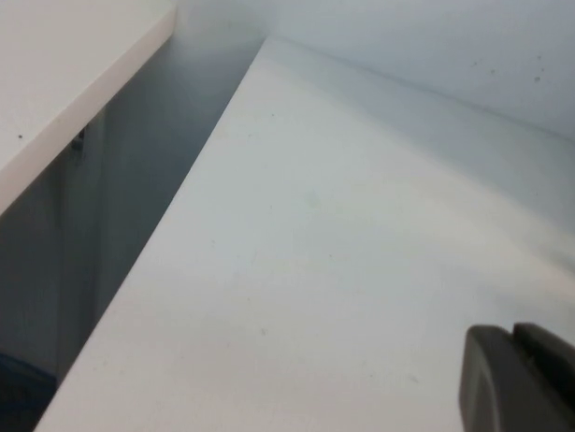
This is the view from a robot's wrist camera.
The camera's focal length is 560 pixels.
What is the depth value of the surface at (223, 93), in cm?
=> 60.3 centimeters, roughly.
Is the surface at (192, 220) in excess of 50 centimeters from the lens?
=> no
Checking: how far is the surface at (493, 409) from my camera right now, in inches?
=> Roughly 3.5 inches.
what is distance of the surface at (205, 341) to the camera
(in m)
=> The surface at (205, 341) sits about 0.267 meters away.
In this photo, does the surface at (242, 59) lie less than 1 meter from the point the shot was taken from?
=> yes
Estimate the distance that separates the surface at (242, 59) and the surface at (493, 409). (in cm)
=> Best guess: 53.2 centimeters.
